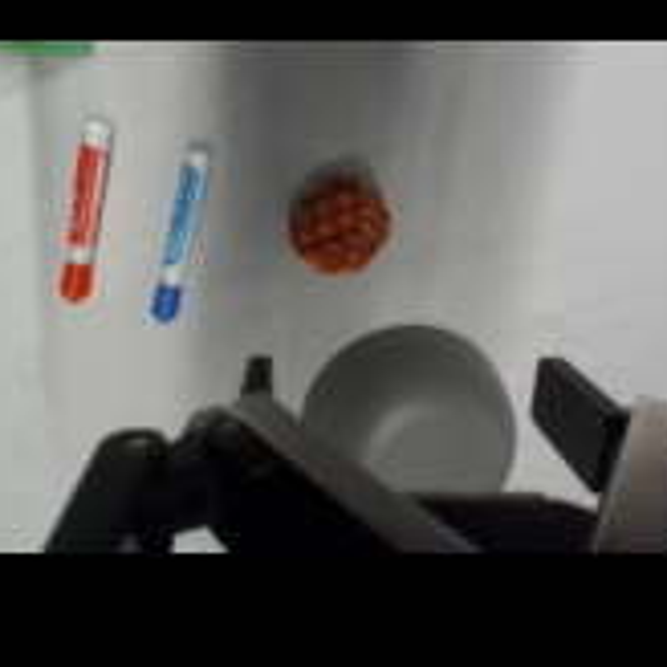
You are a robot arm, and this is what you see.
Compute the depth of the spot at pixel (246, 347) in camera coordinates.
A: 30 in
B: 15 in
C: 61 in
B
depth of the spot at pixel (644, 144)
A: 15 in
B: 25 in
A
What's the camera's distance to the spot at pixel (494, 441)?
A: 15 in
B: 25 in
A
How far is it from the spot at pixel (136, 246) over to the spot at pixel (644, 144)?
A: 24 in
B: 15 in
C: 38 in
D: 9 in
B
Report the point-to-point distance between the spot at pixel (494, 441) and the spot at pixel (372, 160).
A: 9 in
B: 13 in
A
